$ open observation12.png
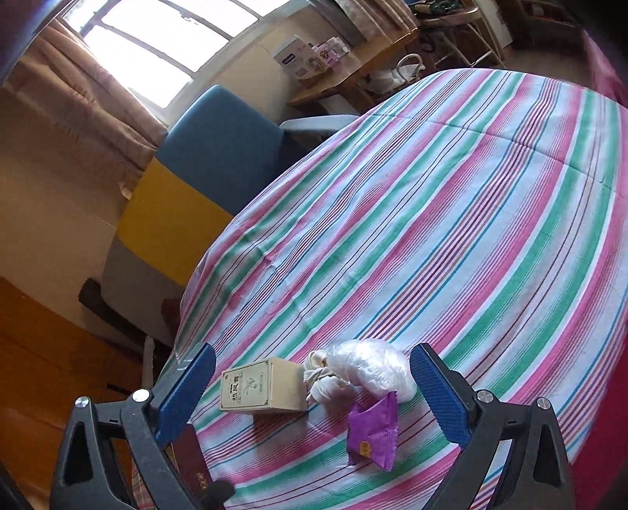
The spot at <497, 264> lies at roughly 154 millimetres from the camera.
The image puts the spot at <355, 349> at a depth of 175 millimetres.
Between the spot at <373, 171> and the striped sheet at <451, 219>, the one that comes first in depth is the striped sheet at <451, 219>.
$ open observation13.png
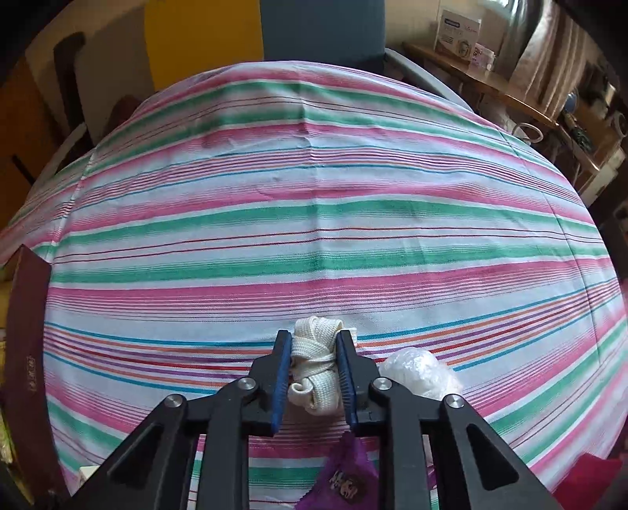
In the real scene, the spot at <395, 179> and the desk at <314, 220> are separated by 84 millimetres, point to point.
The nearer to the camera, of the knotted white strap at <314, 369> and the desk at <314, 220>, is the knotted white strap.
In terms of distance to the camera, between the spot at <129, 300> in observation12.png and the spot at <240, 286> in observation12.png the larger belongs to the spot at <129, 300> in observation12.png.
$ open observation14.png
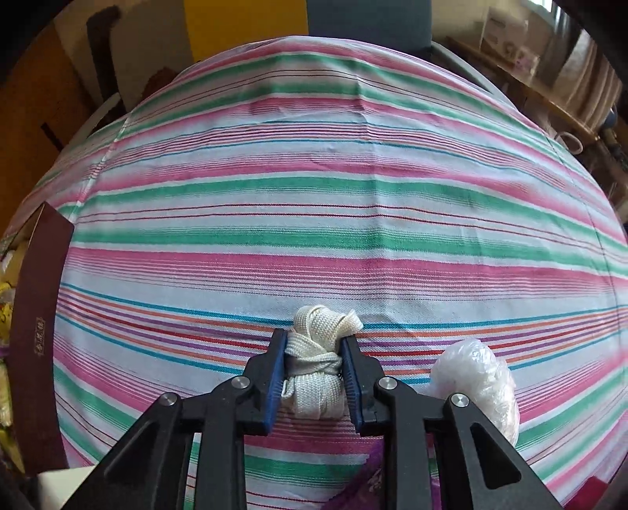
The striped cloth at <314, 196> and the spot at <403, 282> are 80 millimetres apart.
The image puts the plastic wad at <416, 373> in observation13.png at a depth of 94 millimetres.
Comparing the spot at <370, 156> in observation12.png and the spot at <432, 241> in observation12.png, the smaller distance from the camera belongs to the spot at <432, 241> in observation12.png.
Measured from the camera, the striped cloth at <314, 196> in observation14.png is 156 millimetres away.
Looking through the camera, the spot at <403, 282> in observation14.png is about 130 millimetres away.
